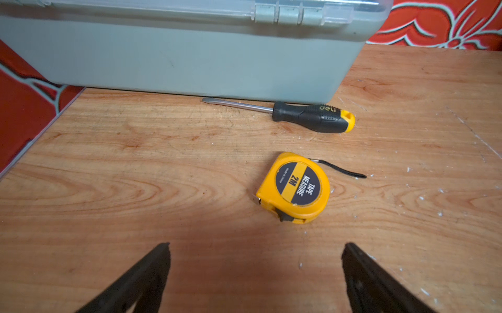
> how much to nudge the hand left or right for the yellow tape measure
0.036 meters right
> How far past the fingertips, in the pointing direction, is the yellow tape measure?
0.060 meters
